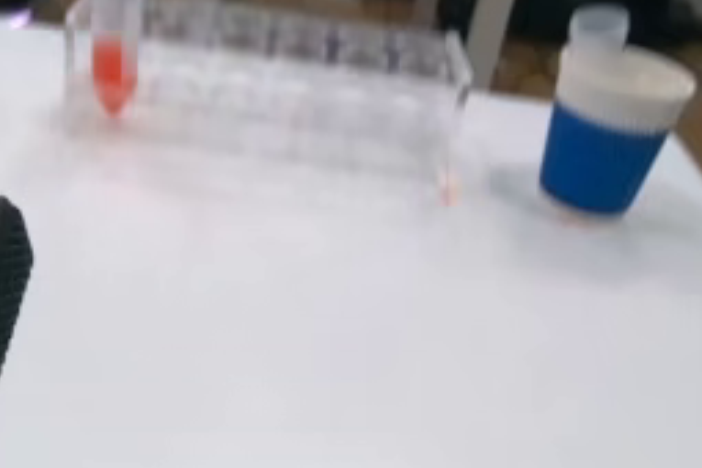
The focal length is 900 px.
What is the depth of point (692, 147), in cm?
258.1
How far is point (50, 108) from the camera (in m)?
0.57
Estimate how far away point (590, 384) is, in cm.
42.1
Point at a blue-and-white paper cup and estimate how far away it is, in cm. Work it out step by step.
Pixel: (629, 92)
Edges: (602, 212), (633, 50)
Size in pixels = sqrt((633 - 602)^2 + (212 - 50)^2) = 165 px
Actual size: about 9.9 cm
Depth = focal length * actual size / size in pixels = 900 * 9.9 / 165 = 54.0 cm
